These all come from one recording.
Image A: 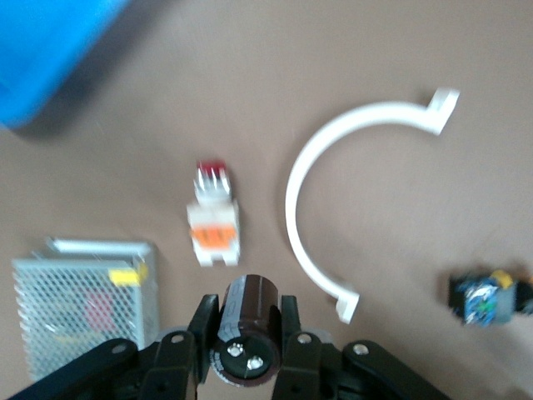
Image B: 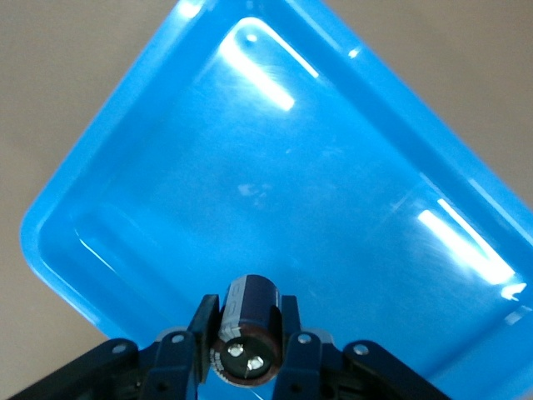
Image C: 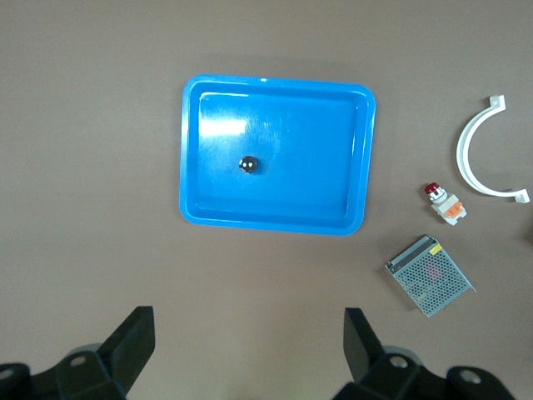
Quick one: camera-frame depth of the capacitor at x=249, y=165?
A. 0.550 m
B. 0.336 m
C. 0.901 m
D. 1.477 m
A. 0.550 m
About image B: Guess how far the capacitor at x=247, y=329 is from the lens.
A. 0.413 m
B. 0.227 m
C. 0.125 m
C. 0.125 m
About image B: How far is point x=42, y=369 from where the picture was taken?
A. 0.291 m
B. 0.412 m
A. 0.291 m
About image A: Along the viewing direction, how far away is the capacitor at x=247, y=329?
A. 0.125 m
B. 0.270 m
A. 0.125 m
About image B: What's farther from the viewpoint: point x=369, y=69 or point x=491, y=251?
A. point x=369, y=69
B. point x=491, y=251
B. point x=491, y=251
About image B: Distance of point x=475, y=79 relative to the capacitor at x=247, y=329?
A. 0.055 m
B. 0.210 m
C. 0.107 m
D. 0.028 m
B. 0.210 m
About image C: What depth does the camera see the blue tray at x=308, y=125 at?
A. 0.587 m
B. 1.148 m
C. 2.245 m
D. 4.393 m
A. 0.587 m
